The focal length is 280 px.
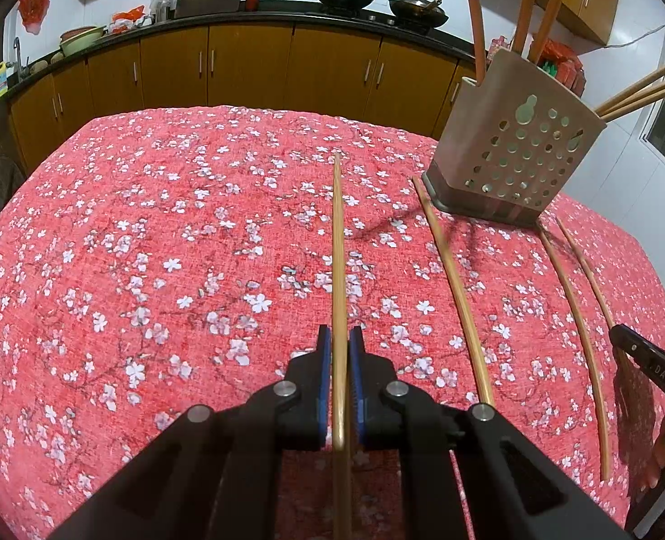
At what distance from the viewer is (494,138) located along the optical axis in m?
0.163

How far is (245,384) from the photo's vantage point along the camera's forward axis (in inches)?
4.32

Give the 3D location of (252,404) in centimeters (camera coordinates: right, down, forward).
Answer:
(-2.3, 3.8, 7.0)

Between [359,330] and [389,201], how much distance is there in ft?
0.424

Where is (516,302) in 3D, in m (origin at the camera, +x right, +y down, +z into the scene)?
(0.132, 0.023, 0.167)

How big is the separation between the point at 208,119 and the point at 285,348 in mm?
270

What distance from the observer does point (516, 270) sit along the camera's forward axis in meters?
0.188

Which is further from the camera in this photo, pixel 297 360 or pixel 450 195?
pixel 450 195

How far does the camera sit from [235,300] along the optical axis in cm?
13.4

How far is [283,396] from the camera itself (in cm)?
7.5

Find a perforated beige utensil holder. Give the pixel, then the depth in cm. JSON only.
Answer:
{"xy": [516, 149], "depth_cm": 16.6}

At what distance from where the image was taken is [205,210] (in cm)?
17.0

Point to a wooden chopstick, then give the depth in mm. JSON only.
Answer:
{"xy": [337, 253], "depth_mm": 159}

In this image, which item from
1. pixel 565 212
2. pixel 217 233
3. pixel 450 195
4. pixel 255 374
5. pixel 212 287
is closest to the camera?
pixel 255 374

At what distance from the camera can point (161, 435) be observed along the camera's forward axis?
2.14 inches

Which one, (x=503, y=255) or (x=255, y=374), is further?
(x=503, y=255)

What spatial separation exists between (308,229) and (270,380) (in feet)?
0.321

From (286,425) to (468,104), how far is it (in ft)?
0.730

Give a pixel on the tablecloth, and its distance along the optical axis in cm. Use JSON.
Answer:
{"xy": [158, 267], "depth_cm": 13.7}

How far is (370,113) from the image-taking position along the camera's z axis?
118.9 centimetres
